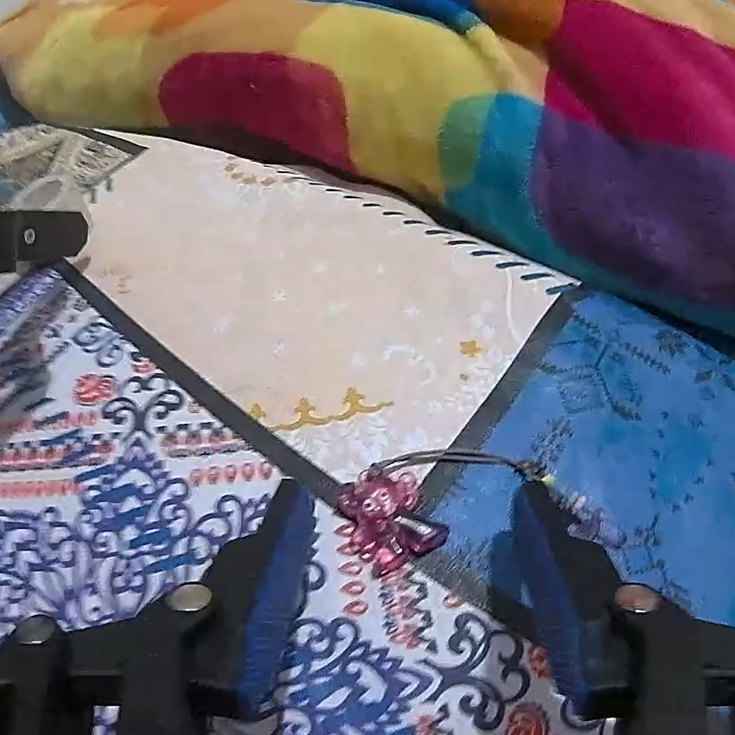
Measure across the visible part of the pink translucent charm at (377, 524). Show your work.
True size ≈ 2.1 cm
Edges: (348, 544), (417, 499)
Size in pixels = √((417 − 348)² + (544 − 499)²) = 82 px
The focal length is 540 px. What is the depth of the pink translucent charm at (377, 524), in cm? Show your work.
Distance from the camera = focal length × true size ÷ size in pixels = 540 × 2.1 ÷ 82 = 13.8 cm
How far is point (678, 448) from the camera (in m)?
0.144
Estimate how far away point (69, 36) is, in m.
0.322
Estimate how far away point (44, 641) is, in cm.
6.0
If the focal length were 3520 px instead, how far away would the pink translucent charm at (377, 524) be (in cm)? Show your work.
Distance from the camera = focal length × true size ÷ size in pixels = 3520 × 2.1 ÷ 82 = 90.1 cm
